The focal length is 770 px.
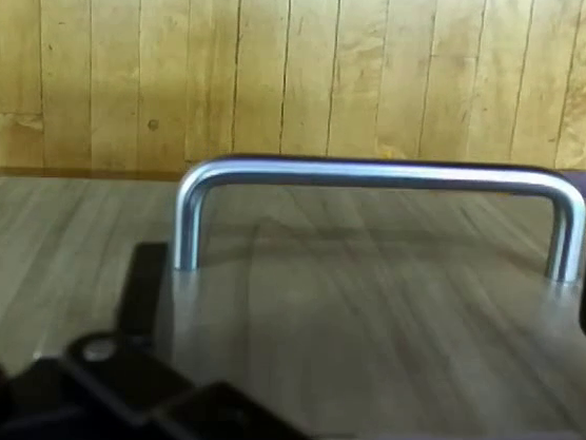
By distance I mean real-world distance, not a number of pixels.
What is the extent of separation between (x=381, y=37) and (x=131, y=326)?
796mm

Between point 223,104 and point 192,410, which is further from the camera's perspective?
point 223,104

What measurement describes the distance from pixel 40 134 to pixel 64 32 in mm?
121

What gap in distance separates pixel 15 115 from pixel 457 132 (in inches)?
20.29

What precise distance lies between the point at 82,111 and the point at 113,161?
0.068 metres

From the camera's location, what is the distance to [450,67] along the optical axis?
899mm

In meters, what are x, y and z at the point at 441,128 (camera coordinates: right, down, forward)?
(0.173, -0.109, 0.923)

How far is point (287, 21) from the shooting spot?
860 millimetres

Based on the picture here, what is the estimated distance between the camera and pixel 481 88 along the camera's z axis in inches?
35.91

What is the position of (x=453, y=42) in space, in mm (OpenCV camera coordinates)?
(181, -202, 891)

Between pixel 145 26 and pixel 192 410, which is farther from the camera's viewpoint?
pixel 145 26

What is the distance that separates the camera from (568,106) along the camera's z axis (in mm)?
932

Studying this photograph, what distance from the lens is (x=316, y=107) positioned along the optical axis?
89.6cm

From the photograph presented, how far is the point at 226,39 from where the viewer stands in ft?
2.818

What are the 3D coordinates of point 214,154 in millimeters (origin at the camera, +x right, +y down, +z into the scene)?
(-93, -77, 900)

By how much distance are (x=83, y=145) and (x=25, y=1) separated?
6.73 inches

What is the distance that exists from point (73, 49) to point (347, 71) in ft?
1.020

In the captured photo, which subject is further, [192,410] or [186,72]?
[186,72]

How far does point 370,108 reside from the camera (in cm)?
90.4

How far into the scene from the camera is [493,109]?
3.027 ft

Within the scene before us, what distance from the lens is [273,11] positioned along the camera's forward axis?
0.855 metres
